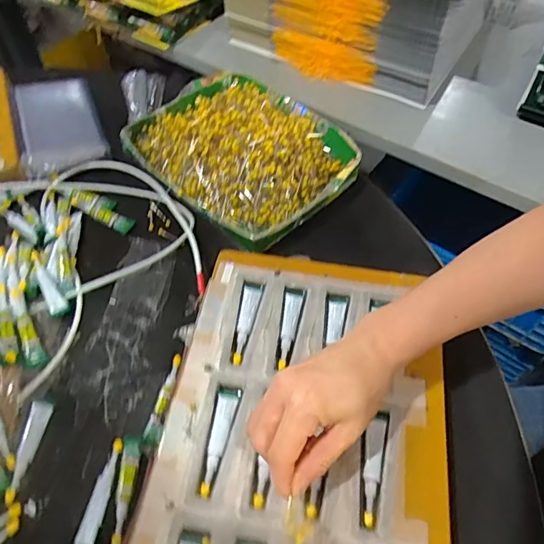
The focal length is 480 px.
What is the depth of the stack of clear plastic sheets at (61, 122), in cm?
64.1
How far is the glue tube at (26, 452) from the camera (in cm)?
41.1
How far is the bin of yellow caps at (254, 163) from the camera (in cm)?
60.0
